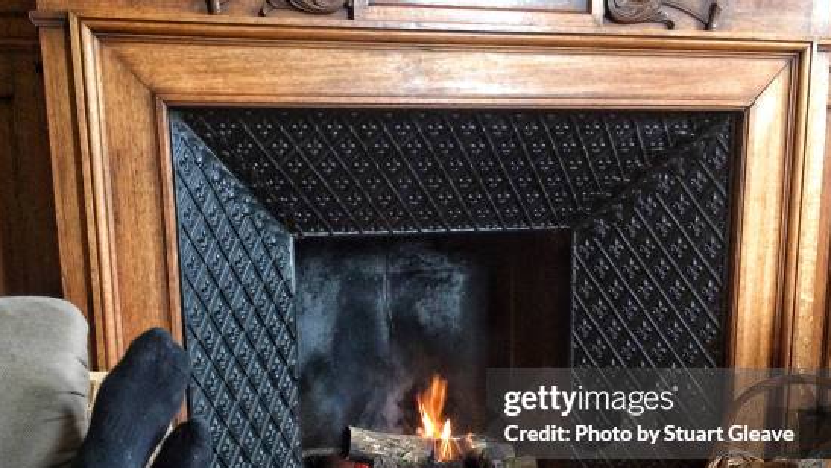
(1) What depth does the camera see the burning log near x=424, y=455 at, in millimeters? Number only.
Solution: 2205
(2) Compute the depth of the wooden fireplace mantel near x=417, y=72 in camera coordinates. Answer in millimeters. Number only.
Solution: 1774
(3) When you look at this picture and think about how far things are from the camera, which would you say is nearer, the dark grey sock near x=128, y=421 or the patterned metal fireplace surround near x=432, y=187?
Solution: dark grey sock
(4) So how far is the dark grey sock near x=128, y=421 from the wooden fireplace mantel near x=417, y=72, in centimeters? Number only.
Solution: 79.5
